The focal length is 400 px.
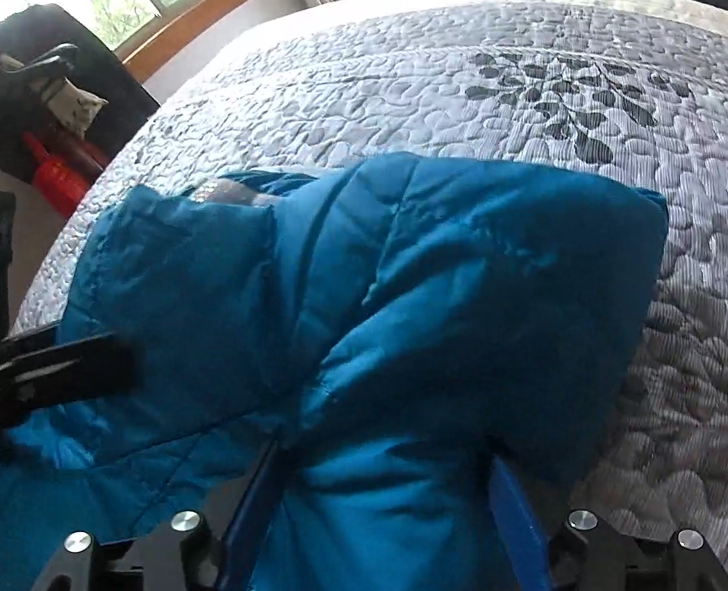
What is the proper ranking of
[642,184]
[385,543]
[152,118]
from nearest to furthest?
1. [385,543]
2. [642,184]
3. [152,118]

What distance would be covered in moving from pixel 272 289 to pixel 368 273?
32mm

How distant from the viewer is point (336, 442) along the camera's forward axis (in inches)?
4.19

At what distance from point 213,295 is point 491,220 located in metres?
0.086

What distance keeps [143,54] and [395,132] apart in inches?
60.54

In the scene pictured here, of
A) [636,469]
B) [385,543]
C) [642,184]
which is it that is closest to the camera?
[385,543]

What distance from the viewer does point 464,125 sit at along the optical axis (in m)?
0.259

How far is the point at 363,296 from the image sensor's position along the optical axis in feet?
0.359

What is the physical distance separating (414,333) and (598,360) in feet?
0.186

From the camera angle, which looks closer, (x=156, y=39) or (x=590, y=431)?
(x=590, y=431)

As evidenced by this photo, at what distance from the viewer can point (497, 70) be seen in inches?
11.06

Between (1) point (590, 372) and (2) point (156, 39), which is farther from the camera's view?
(2) point (156, 39)

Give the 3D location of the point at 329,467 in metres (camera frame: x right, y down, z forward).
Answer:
(-0.010, 0.049, 0.104)

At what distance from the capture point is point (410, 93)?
0.315 meters

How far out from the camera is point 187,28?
4.157ft

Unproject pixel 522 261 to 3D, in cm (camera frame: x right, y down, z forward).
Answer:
(4.1, -1.0, 9.7)

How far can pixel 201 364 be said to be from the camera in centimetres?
11.8

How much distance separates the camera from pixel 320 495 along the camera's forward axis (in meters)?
0.103

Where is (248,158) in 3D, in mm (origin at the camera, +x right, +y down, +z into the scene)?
(-114, -138, 364)

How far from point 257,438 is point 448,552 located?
6.7 centimetres

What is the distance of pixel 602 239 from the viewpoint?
0.310 ft

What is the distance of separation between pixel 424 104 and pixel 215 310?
0.260 meters
